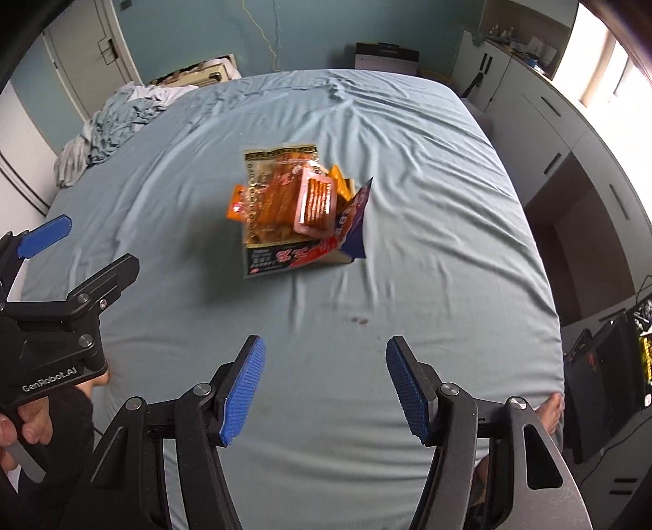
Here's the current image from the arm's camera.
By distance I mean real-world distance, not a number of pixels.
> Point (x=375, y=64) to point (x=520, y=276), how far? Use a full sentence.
The distance from point (x=375, y=64) to point (x=520, y=276) is 72.1 in.
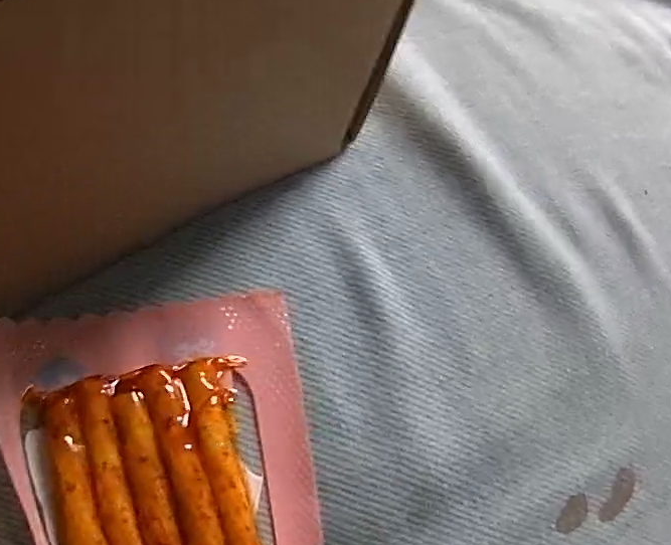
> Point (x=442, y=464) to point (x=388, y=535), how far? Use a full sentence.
The distance from point (x=442, y=464) to point (x=388, y=535) is 0.7 in.
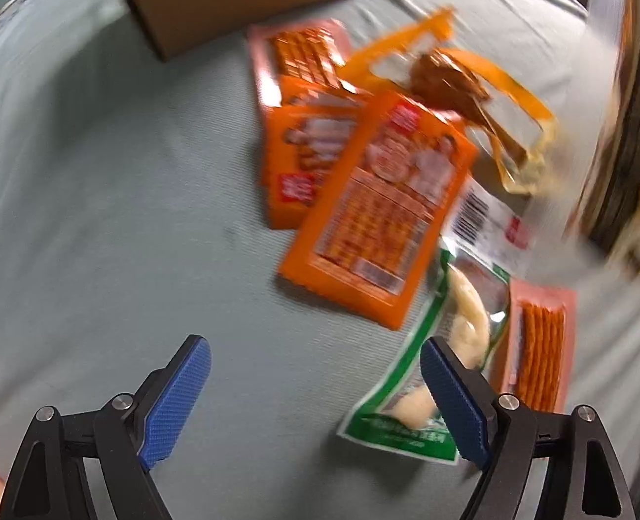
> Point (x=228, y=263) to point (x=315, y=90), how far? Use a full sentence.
The distance from point (x=228, y=263) to point (x=315, y=90) is 4.1 in.
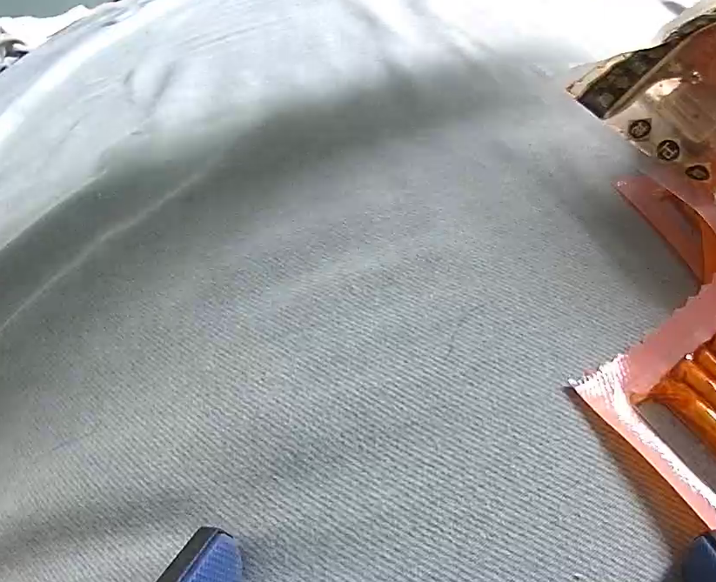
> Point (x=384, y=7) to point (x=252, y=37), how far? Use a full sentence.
The distance from point (x=384, y=7) to point (x=252, y=37) is 4.0 in.
